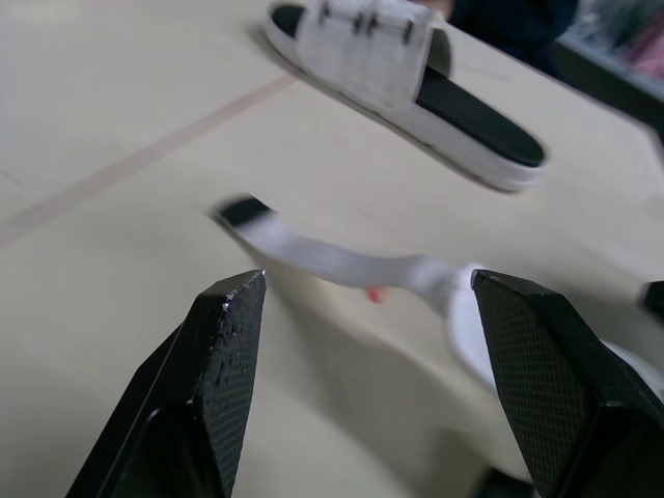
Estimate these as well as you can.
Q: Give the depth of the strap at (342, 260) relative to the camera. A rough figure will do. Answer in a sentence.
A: The strap at (342, 260) lies at roughly 7 inches from the camera.
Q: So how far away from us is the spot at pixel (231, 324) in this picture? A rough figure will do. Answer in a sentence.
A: From the lens, the spot at pixel (231, 324) is about 3 inches away.
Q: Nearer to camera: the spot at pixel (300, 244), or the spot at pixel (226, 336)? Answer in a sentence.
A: Between the spot at pixel (226, 336) and the spot at pixel (300, 244), the nearer to the camera turns out to be the spot at pixel (226, 336).
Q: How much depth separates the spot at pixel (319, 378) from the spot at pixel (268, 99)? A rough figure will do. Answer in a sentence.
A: The distance from the camera to the spot at pixel (268, 99) minus the distance to the spot at pixel (319, 378) comes out to 5 inches.
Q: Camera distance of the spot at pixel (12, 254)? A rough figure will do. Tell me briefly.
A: The depth of the spot at pixel (12, 254) is 5 inches.
